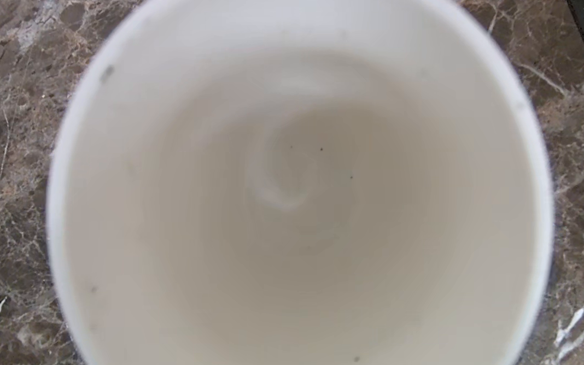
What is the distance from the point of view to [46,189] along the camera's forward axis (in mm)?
233

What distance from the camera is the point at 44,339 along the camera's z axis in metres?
0.218

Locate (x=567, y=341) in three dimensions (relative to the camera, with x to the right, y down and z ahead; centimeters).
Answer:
(16.9, 9.1, 21.4)

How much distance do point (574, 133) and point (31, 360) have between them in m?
0.362

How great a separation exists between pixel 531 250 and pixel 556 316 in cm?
21.1

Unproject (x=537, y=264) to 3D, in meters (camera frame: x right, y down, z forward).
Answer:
(0.040, 0.013, 0.059)

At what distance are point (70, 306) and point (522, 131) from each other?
75 mm

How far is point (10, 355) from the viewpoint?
217 millimetres

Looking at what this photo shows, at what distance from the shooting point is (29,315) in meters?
0.221

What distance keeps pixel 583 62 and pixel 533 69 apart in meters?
0.033

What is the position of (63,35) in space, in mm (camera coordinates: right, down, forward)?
(-149, -88, 249)

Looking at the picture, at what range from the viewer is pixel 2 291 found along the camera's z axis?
223 millimetres

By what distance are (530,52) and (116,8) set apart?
271 millimetres

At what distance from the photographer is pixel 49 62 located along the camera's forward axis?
9.71 inches

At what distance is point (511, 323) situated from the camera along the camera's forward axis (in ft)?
0.198

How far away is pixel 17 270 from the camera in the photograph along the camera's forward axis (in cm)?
22.5

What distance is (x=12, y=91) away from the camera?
0.799 feet
